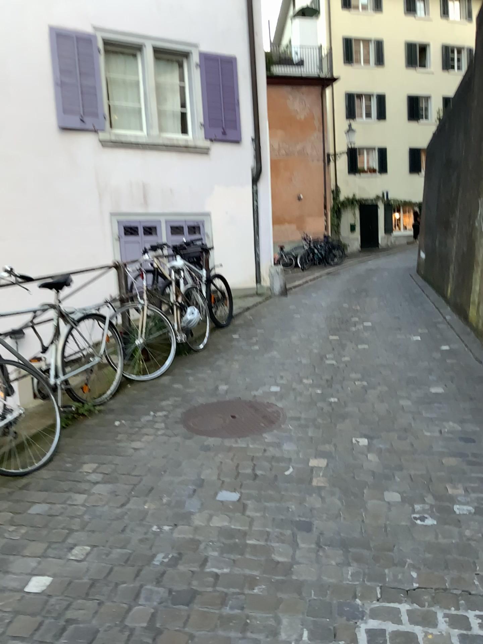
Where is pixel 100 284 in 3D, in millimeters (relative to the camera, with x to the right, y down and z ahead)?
(-1102, -242, 4219)

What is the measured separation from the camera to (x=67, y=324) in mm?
3760

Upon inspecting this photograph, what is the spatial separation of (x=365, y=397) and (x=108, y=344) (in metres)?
2.01

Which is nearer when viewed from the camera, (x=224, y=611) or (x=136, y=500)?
(x=224, y=611)

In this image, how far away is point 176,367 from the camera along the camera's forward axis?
4895mm

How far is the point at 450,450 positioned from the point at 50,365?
2.53 m

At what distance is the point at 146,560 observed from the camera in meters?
2.14

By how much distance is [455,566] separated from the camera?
6.68ft

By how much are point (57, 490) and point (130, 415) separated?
107cm

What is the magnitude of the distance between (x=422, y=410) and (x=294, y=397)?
35.7 inches

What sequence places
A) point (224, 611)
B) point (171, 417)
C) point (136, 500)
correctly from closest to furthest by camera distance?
1. point (224, 611)
2. point (136, 500)
3. point (171, 417)

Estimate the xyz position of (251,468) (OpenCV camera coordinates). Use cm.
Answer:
(6, 83, 290)

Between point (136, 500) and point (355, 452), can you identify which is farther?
point (355, 452)

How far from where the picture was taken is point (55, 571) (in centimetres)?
211

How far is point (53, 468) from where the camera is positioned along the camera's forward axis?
9.78 ft

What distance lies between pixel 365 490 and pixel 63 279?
7.97 feet

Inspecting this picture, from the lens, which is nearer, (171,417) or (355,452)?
(355,452)

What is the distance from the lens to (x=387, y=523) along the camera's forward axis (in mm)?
2328

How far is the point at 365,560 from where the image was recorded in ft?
6.85

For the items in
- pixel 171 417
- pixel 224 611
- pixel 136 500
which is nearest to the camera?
pixel 224 611

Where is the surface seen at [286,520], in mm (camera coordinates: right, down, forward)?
(206, 913, 2375)

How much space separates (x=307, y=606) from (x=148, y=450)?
1551 mm

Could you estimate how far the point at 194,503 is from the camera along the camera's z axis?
8.40 feet
